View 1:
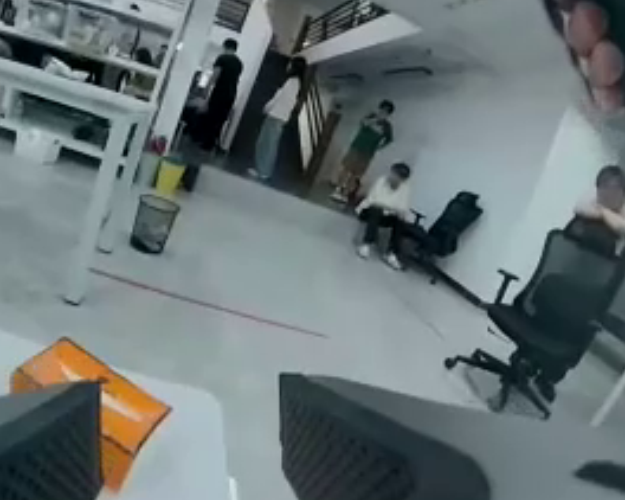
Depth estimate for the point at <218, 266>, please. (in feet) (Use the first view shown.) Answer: Approx. 6.6ft.
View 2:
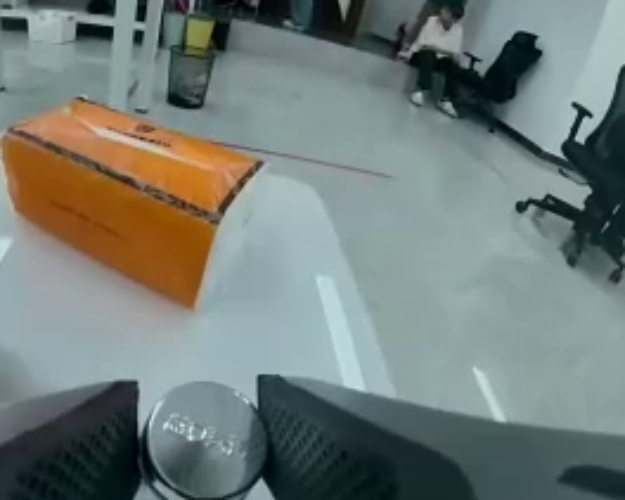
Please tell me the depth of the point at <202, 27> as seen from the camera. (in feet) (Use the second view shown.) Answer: Approx. 7.8ft.
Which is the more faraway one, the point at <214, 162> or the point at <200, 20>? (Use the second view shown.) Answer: The point at <200, 20>.
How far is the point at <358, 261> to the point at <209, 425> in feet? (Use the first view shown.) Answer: Approx. 10.6ft.
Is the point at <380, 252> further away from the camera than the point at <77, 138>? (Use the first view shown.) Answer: Yes.
